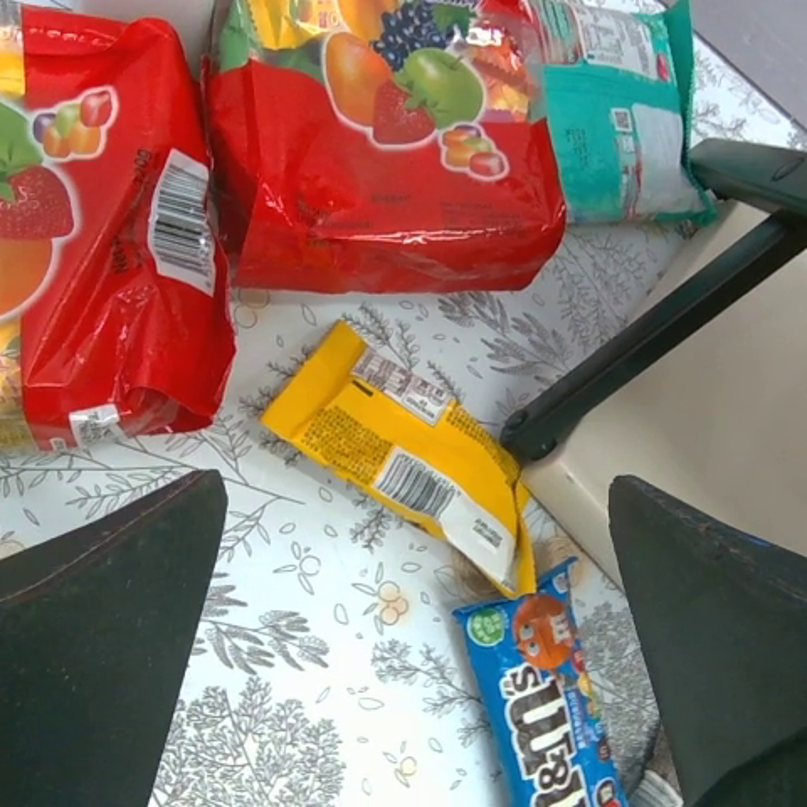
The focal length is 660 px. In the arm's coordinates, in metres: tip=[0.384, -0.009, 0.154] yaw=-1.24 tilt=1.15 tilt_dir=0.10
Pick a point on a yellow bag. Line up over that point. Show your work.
Yellow bag: at (353, 411)
Going straight down, the gripper lands at: (266, 517)
Gap right in the image ≈ 0.026 m
Gap up in the image ≈ 0.042 m
Image right, in the arm's axes = (cos(yaw), sin(yaw)) = (cos(-1.24), sin(-1.24)) = (0.325, -0.946)
Image up, in the arm's axes = (-sin(yaw), cos(yaw)) = (0.946, 0.325)
Move = gap right × image right + gap up × image up = 0.026 × (0.325, -0.946) + 0.042 × (0.946, 0.325) = (0.048, -0.011) m
Target = tip + move = (0.384, -0.009) + (0.048, -0.011) = (0.432, -0.020) m
Length of the move = √(0.048² + (-0.011)²) = 0.049 m
Already lined up (within 0.02 m)? 0.049 ≥ 0.02, so no
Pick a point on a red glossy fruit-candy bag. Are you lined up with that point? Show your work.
Red glossy fruit-candy bag: at (379, 135)
Going straight down, the gripper lands at: (266, 517)
Gap right in the image ≈ 0.019 m
Gap up in the image ≈ 0.142 m
Image right, in the arm's axes = (cos(yaw), sin(yaw)) = (cos(-1.24), sin(-1.24)) = (0.325, -0.946)
Image up, in the arm's axes = (-sin(yaw), cos(yaw)) = (0.946, 0.325)
Move = gap right × image right + gap up × image up = 0.019 × (0.325, -0.946) + 0.142 × (0.946, 0.325) = (0.141, 0.028) m
Target = tip + move = (0.384, -0.009) + (0.141, 0.028) = (0.525, 0.019) m
Length of the move = √(0.141² + 0.028²) = 0.144 m
Lined up (within 0.02 m)? 0.144 ≥ 0.02, so no
